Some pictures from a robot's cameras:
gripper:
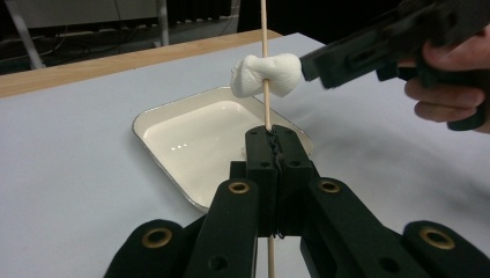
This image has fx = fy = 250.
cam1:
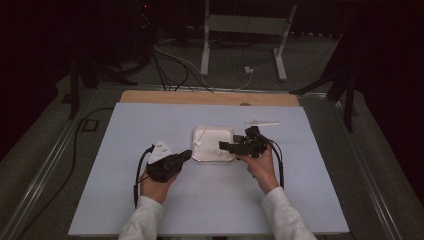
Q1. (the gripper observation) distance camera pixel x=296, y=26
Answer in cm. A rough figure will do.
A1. 112 centimetres

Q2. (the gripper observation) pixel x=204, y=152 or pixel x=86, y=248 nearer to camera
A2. pixel x=86, y=248

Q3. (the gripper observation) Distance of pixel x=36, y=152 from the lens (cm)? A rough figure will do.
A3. 23 centimetres

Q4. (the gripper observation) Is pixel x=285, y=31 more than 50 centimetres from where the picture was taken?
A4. yes

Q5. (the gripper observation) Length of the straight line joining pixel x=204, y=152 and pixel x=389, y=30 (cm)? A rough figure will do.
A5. 19 centimetres

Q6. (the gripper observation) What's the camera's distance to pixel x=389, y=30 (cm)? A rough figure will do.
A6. 15 centimetres

